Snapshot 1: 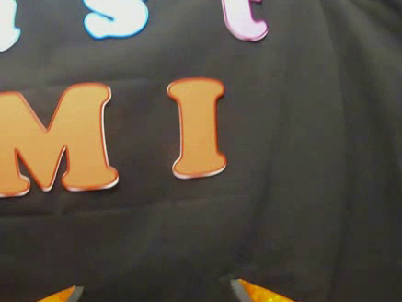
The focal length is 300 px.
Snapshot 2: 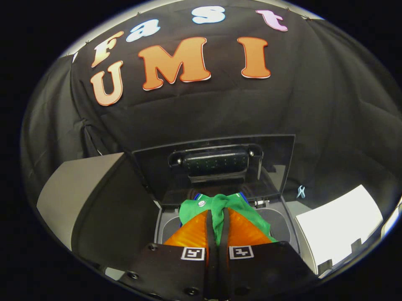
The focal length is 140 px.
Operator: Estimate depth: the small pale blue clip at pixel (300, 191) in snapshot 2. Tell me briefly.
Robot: 90.0 cm or so.
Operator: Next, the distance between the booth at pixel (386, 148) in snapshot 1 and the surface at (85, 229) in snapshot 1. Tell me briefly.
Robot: About 100.6 cm, straight-line.
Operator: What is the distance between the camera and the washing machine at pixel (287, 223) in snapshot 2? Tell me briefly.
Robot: Its depth is about 26.7 cm.
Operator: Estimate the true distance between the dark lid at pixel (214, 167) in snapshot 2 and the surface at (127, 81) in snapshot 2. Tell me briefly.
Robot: ~82.5 cm
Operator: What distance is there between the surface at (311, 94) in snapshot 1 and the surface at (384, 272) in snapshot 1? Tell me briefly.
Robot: About 78.0 cm apart.
